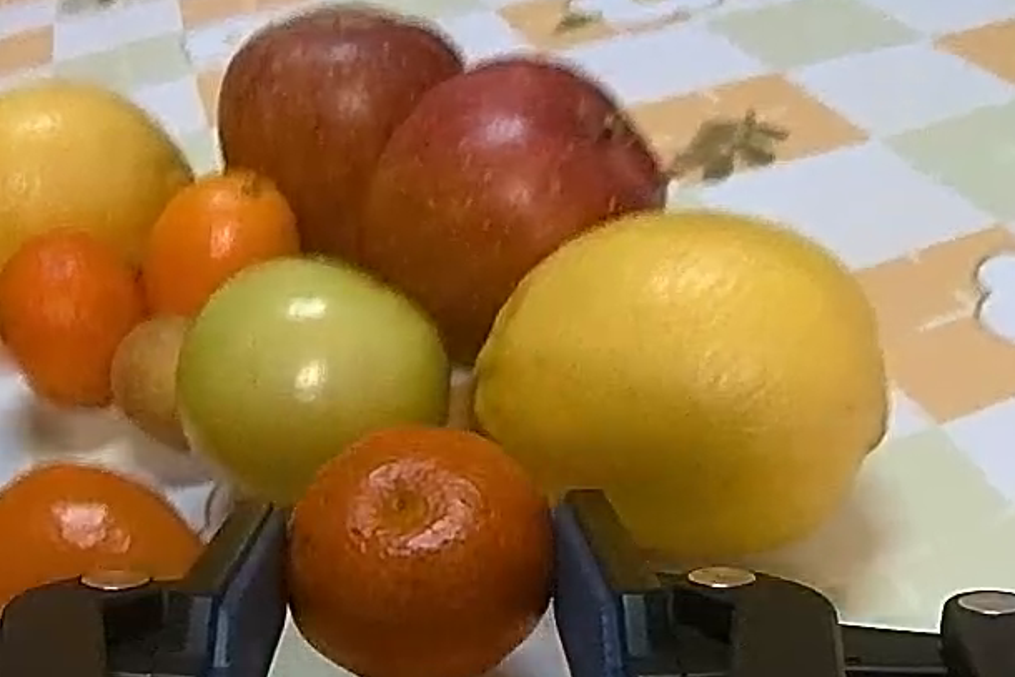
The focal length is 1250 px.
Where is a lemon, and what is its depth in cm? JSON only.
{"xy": [693, 365], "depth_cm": 17.2}
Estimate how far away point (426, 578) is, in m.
0.133
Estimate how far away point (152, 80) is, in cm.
44.2
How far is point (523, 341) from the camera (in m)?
0.191
